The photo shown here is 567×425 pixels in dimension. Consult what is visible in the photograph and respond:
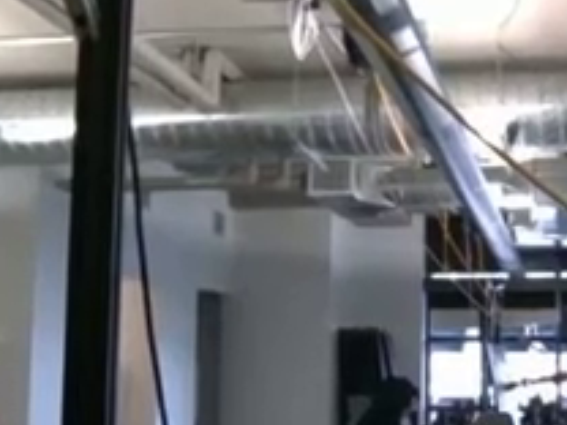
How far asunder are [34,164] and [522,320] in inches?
120.74

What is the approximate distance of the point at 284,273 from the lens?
21.139 ft

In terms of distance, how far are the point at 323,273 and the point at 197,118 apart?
5.644 feet

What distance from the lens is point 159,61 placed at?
476.5 centimetres

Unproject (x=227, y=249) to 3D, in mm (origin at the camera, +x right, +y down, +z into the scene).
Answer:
(-367, 274, 6620)

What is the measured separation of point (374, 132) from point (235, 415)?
2415 mm

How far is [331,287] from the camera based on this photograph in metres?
6.274

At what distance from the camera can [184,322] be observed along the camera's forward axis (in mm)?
6348

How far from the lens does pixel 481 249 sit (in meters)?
5.796

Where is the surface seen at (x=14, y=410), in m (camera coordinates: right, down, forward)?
(-1.602, 1.230, 5.837)

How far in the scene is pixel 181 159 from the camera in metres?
5.587

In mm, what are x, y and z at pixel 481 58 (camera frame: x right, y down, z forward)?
(1025, -802, 4564)

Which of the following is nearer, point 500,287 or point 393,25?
point 393,25

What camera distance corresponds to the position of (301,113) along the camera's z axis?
4959 millimetres

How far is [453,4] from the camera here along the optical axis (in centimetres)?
397.1

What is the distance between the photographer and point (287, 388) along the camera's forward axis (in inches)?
244.81

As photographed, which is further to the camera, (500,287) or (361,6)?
(500,287)

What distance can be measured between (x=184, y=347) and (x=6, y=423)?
117.2cm

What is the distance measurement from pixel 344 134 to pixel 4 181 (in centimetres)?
233.9

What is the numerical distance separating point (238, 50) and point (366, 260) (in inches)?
75.71
